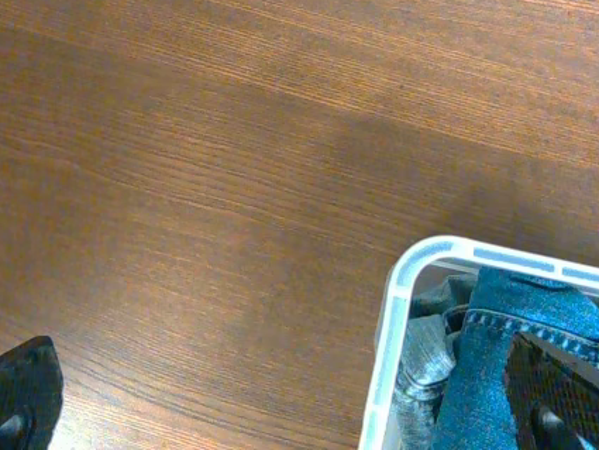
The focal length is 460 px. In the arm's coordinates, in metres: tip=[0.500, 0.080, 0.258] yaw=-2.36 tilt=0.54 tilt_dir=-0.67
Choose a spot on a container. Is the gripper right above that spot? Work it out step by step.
Container: pixel (446, 254)
Spot straight below the gripper: (309, 268)
Offset right in the image ≈ 0.069 m
Offset up in the image ≈ 0.018 m
Image right, in the arm's axes = (cos(yaw), sin(yaw)) = (cos(-2.36), sin(-2.36)) = (-0.710, -0.704)
Image up, in the arm's axes = (-sin(yaw), cos(yaw)) = (0.704, -0.710)
Move = offset right × image right + offset up × image up = 0.069 × (-0.710, -0.704) + 0.018 × (0.704, -0.710) = (-0.036, -0.061) m
New position = tip + move = (0.500, 0.080) + (-0.036, -0.061) = (0.464, 0.019) m
Length of the move = √((-0.036)² + (-0.061)²) = 0.071 m
Lined up (within 0.02 m)? 0.071 ≥ 0.02, so no
